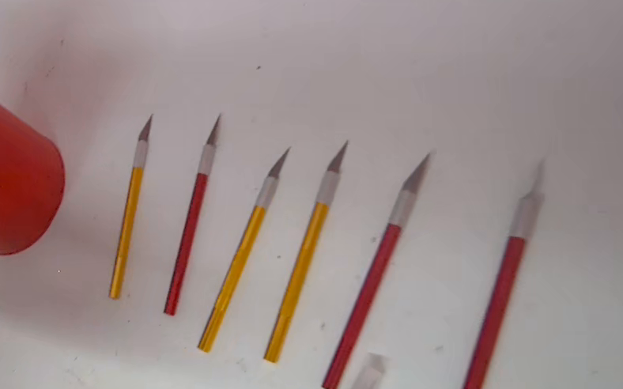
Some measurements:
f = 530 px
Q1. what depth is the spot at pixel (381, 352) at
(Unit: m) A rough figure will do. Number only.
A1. 0.32

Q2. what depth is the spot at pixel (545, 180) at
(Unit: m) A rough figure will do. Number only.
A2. 0.34

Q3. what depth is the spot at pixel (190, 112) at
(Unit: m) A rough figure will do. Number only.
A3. 0.40

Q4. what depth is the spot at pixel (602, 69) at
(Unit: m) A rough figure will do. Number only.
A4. 0.36

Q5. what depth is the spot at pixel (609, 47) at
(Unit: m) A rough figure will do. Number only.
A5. 0.36

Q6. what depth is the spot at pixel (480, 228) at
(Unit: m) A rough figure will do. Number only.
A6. 0.34

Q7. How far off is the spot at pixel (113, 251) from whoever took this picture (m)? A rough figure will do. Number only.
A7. 0.37

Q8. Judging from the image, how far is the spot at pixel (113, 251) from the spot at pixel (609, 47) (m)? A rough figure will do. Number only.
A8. 0.31

